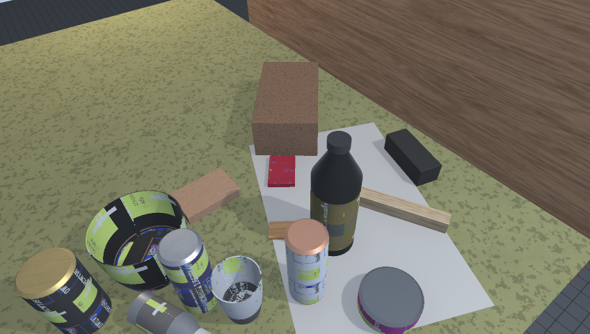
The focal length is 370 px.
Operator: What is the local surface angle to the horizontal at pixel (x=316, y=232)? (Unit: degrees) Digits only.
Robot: 0
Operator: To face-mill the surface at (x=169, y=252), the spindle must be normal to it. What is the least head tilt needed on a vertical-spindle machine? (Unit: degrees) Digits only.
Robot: 0
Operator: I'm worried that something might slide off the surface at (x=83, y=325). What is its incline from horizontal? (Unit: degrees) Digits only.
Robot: 90
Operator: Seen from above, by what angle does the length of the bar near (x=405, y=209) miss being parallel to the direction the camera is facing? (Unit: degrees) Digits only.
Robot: 64
